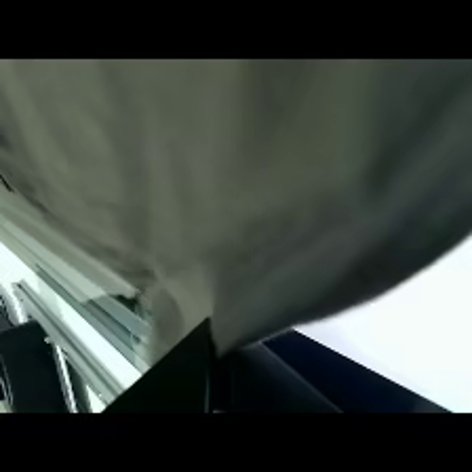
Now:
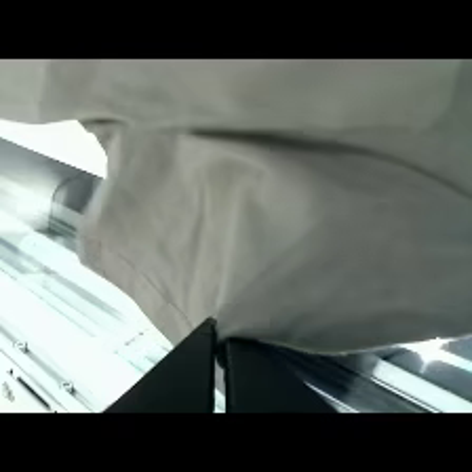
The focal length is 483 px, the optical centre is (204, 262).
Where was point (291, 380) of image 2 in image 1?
on the gripper
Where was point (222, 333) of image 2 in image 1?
on the gripper
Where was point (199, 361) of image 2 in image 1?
on the gripper
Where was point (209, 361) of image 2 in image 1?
on the gripper
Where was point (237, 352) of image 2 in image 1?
on the gripper
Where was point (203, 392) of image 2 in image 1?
on the gripper
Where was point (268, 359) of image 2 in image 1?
on the gripper
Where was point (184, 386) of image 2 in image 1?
on the gripper
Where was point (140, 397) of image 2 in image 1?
on the gripper
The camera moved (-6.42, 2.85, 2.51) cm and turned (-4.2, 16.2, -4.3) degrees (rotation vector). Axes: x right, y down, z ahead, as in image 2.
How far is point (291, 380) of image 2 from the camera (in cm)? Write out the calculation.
Same point in image 1: it moves with the camera, so can't triangulate
Depth by eye ≈ 11.8 cm
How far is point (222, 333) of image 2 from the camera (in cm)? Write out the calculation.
Same point in image 1: it moves with the camera, so can't triangulate
Depth by eye ≈ 15.1 cm
